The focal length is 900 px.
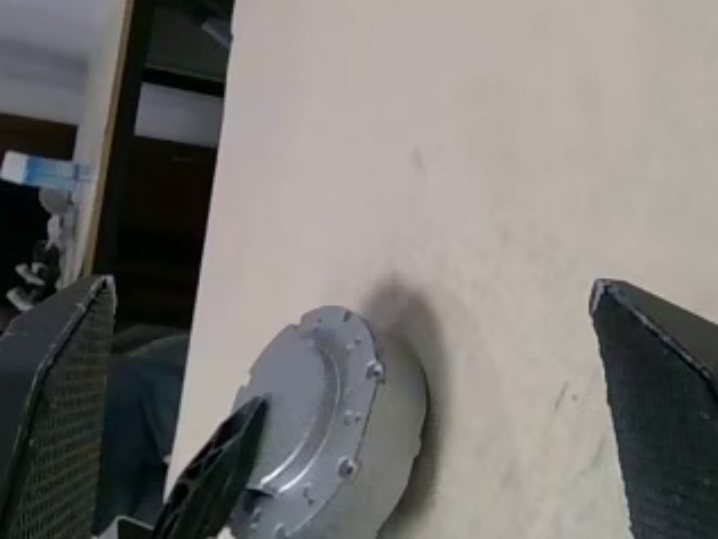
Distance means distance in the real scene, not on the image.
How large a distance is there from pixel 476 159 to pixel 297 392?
0.10m

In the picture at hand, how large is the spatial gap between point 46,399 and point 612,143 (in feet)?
0.59

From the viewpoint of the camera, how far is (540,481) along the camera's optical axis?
245mm

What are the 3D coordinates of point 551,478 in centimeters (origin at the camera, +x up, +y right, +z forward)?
(-5.2, 4.8, 24.1)

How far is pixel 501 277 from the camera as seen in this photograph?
0.27m

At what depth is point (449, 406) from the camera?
0.956 ft

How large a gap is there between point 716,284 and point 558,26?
93 millimetres

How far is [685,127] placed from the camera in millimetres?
205

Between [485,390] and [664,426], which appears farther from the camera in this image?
[485,390]

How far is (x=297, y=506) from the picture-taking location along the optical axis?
0.30 meters

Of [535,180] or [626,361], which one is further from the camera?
[535,180]

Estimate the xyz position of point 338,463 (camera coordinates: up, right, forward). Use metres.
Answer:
(-0.061, -0.007, 0.292)

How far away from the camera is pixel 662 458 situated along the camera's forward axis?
0.306ft

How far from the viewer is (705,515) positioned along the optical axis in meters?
0.09

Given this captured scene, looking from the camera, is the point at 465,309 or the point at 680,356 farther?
the point at 465,309

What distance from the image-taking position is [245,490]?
30.7cm

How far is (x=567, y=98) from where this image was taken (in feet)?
0.81

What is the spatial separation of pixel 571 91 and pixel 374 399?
0.372 ft

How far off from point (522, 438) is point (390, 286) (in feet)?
0.34

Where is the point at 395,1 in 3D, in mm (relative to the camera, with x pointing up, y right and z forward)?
(112, 15, 369)
